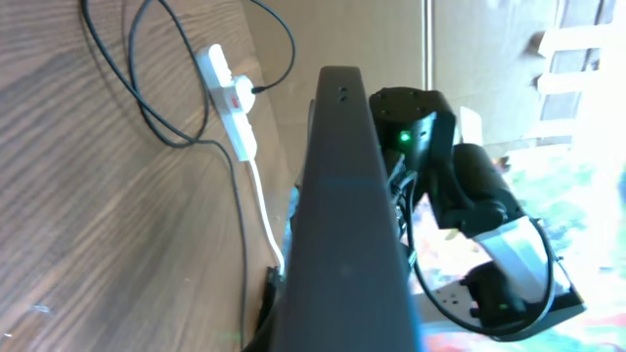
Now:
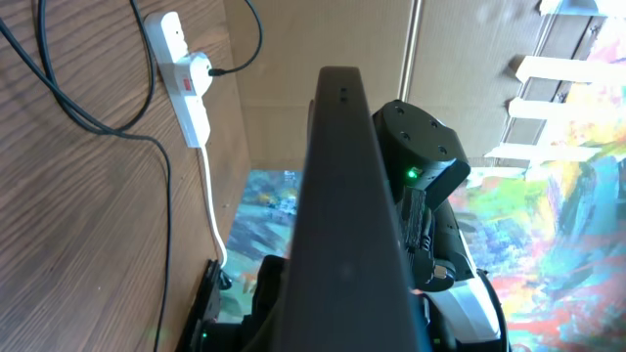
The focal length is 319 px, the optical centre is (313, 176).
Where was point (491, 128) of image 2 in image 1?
[524, 108]
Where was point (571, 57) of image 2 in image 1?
[595, 22]
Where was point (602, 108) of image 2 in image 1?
out of view
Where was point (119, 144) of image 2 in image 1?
[189, 155]
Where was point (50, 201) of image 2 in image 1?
[148, 200]
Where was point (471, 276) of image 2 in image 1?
[521, 214]
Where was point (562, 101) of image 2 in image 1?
[595, 68]
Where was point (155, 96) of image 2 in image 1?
[210, 116]
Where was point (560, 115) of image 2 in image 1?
[595, 83]
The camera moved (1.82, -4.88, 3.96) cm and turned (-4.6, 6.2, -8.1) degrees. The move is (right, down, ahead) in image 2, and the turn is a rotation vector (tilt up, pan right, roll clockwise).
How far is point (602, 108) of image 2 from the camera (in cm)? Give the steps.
In image 1: out of view, so can't triangulate
Estimated depth ≈ 85.9 cm
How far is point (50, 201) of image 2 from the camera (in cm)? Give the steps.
In image 1: (148, 200)
Lens distortion: small
Corrected for the turn = (148, 200) rotated by (4.6, -6.2, 8.1) degrees = (101, 148)
Shift in y = 148 - 201 = -53 px
Pixels from centre = 148 - 176 = -28 px
Depth = (focal length * move down - pixels from centre * move ahead) / shift = (319 * (-4.88) - (-28) * 3.96) / (-53) = (-1556.72 - (-110.88)) / (-53) = -1445.84 / (-53) = 27.3 cm
